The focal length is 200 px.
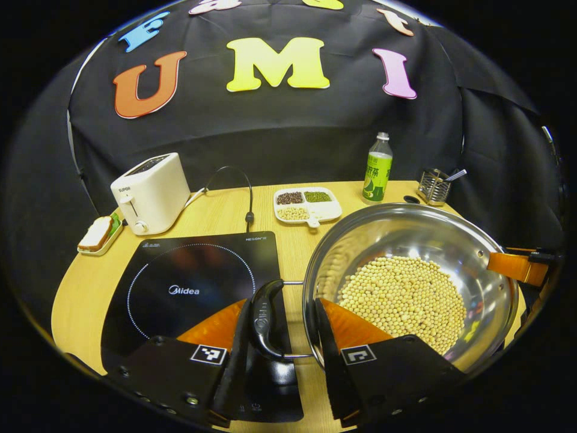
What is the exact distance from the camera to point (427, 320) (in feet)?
0.46

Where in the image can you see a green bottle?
(377, 168)

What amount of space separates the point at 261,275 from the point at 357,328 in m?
0.17

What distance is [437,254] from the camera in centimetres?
21.2

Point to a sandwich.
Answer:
(98, 233)

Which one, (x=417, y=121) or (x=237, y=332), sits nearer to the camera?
(x=237, y=332)

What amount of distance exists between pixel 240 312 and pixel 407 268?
21.4 cm

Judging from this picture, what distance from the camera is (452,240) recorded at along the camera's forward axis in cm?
19.9

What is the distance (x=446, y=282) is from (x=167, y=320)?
37.0 centimetres

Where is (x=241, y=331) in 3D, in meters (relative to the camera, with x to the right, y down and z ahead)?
(-0.027, 0.076, 0.091)

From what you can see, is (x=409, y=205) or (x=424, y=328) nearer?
(x=424, y=328)

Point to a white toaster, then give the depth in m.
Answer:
(151, 192), 0.332 m

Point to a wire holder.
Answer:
(434, 186)

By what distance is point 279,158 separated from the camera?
2.013ft

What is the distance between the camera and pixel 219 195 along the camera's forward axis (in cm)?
55.5

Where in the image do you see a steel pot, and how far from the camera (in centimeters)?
(411, 234), 22.7 centimeters

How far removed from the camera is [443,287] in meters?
0.18

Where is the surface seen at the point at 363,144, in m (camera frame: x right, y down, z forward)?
(0.267, -0.293, 0.607)

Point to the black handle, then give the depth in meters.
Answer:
(262, 319), 0.112 meters

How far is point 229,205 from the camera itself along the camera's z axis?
0.49 m

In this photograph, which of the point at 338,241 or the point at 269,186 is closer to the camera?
the point at 338,241

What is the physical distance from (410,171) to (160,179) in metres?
0.83

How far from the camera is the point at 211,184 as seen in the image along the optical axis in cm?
64.0
